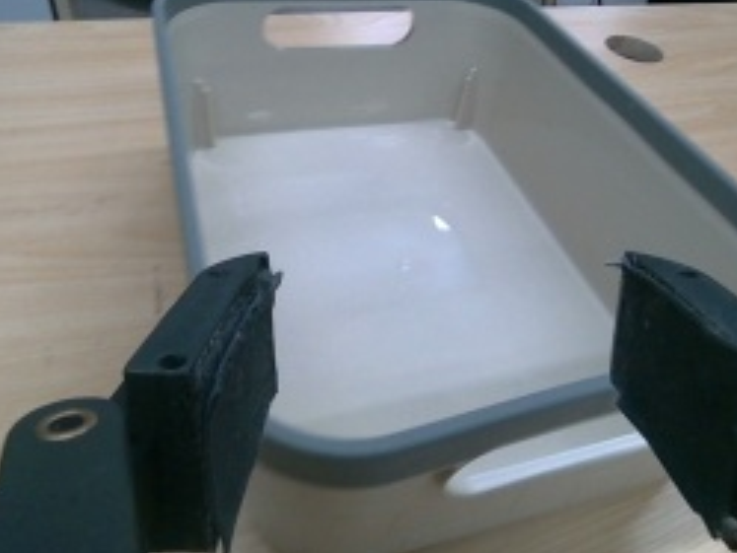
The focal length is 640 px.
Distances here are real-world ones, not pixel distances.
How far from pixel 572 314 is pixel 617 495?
0.089m

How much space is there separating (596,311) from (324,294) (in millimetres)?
128

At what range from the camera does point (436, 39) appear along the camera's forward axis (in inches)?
14.41

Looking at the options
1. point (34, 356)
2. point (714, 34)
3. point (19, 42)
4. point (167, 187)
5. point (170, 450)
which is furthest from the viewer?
point (714, 34)

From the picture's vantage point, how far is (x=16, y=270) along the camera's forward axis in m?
0.285

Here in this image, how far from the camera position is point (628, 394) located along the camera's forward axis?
9.8 cm

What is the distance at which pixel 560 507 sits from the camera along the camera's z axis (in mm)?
228

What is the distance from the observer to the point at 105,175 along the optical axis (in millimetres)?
339

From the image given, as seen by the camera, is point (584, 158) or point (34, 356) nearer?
point (34, 356)

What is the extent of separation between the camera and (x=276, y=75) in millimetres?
353

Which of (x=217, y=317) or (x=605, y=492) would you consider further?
(x=605, y=492)

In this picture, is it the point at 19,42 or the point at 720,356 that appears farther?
the point at 19,42

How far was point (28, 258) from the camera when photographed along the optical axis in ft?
0.957

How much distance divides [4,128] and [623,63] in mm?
442

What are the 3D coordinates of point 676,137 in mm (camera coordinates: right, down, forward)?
(123, -55, 252)

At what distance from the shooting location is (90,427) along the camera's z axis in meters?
0.066

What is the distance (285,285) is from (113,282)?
0.075 m

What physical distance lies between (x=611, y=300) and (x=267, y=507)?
7.44 inches

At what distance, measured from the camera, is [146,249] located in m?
0.303

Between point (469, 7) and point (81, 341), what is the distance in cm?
26.4

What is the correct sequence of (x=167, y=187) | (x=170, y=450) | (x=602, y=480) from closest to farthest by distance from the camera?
(x=170, y=450) < (x=602, y=480) < (x=167, y=187)

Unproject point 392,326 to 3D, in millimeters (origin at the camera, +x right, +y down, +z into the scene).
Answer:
(11, 22, 284)

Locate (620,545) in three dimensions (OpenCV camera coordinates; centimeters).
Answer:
(8.8, 9.4, 22.3)
